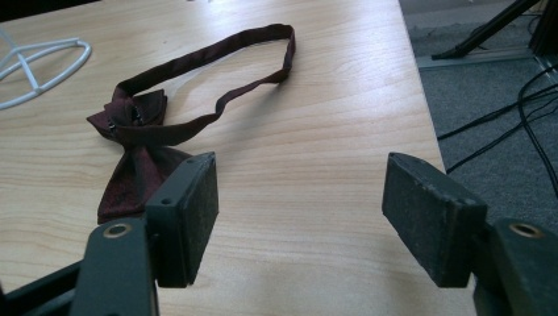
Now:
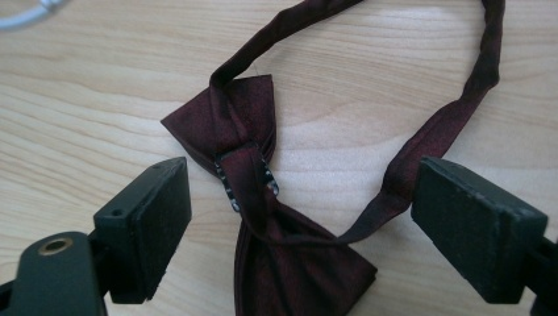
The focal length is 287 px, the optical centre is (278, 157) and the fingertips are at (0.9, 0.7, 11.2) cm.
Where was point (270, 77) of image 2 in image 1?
[162, 90]
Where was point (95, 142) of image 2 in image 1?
[43, 152]
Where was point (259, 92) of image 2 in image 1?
[154, 98]
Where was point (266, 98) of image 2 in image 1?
[157, 99]
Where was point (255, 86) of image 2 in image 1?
[153, 96]
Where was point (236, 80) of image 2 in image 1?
[141, 95]
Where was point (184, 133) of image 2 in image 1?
[102, 126]
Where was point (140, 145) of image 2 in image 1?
[75, 146]
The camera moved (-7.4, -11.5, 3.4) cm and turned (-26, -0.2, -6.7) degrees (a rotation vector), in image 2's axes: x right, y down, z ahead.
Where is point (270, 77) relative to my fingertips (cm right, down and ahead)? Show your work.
Match in image 1: (162, 90)
Lens distortion: small
Corrected for the turn = (162, 90) rotated by (26, 0.2, 6.7) degrees = (152, -95)
Parallax in y = -95 - 77 = -172 px
Pixels from centre = -95 - 157 = -252 px
Depth = (focal length * move down - pixels from centre * move ahead) / parallax = (287 * (-11.5) - (-252) * 3.4) / (-172) = (-3300.5 - (-856.8)) / (-172) = -2443.7 / (-172) = 14.2 cm
Right of the camera = (x - centre x) * depth / focal length = (270 - 278) * 14.2 / 287 = -0.4 cm
Down from the camera = (y - centre y) * depth / focal length = (77 - 157) * 14.2 / 287 = -4.0 cm
Offset = (right, down, depth) - fingertips = (-0.4, -4.0, 14.2) - (0.9, 0.7, 11.2) = (-1.3, -4.7, 3.0) cm
Between the fingers? no
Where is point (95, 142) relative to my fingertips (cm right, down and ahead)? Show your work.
Match in image 1: (43, 152)
Lens distortion: small
Corrected for the turn = (43, 152) rotated by (26, 0.2, 6.7) degrees = (21, -22)
Parallax in y = -22 - 142 = -164 px
Pixels from centre = -22 - 157 = -179 px
Depth = (focal length * move down - pixels from centre * move ahead) / parallax = (287 * (-11.5) - (-179) * 3.4) / (-164) = (-3300.5 - (-608.6)) / (-164) = -2691.9 / (-164) = 16.4 cm
Right of the camera = (x - centre x) * depth / focal length = (95 - 278) * 16.4 / 287 = -10.5 cm
Down from the camera = (y - centre y) * depth / focal length = (142 - 157) * 16.4 / 287 = -0.9 cm
Offset = (right, down, depth) - fingertips = (-10.5, -0.9, 16.4) - (0.9, 0.7, 11.2) = (-11.4, -1.6, 5.2) cm
Between the fingers? no
